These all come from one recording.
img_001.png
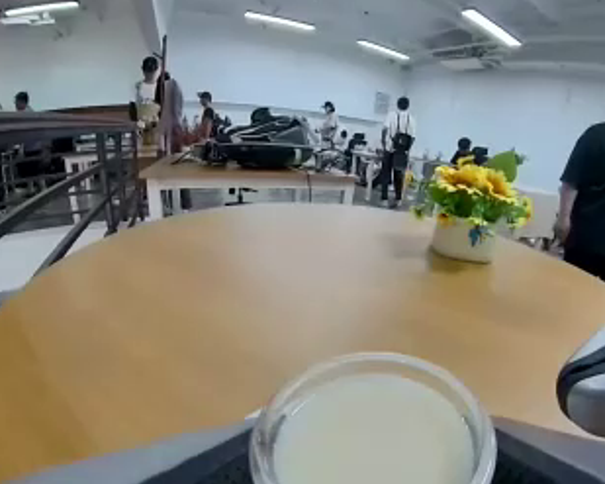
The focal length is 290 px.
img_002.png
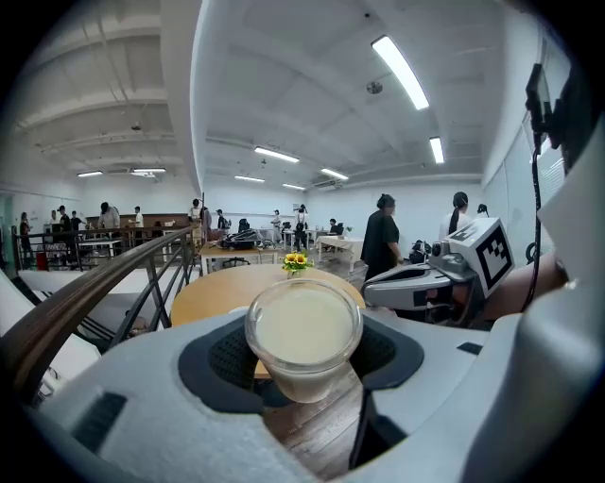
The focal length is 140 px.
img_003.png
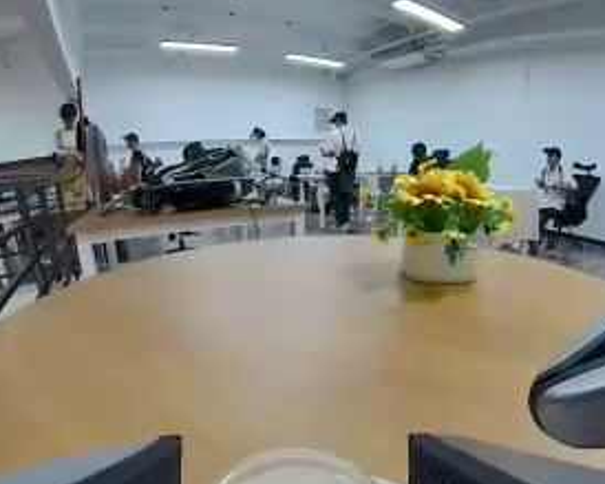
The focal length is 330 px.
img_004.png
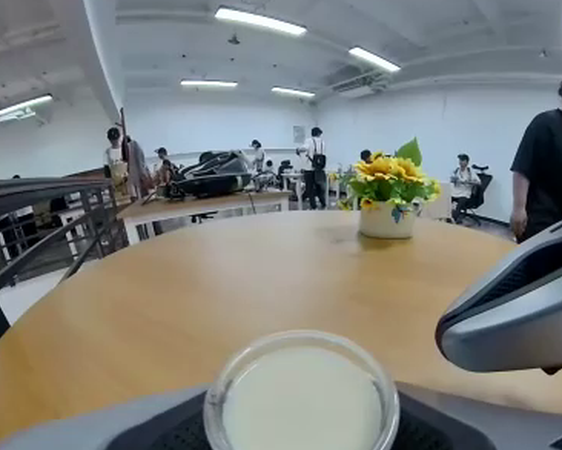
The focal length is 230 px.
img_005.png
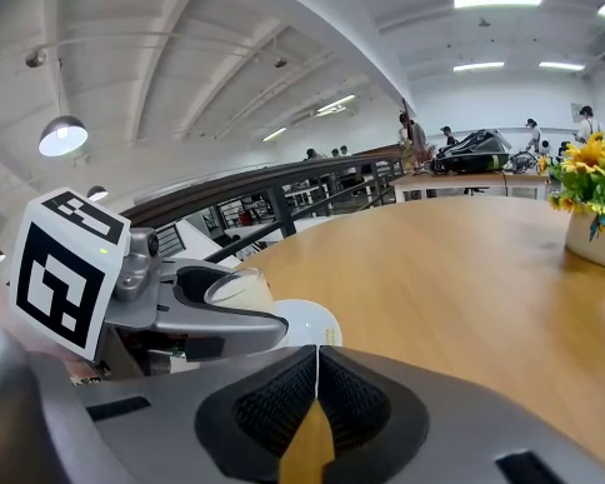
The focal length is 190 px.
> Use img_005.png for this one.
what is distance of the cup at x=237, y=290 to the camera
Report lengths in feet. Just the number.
0.5
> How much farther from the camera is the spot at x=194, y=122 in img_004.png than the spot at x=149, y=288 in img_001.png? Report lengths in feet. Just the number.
17.7
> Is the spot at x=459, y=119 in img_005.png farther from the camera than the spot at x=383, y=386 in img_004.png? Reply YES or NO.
YES
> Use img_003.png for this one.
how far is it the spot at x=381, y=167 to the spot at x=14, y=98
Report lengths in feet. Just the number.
22.6
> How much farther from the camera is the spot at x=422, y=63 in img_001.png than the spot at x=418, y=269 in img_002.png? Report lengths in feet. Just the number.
19.7
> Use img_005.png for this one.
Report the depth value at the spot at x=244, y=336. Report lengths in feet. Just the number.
0.4
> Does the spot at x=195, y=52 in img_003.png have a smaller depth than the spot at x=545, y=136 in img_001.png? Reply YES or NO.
NO
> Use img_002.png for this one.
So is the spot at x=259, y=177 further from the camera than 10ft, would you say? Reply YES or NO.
YES
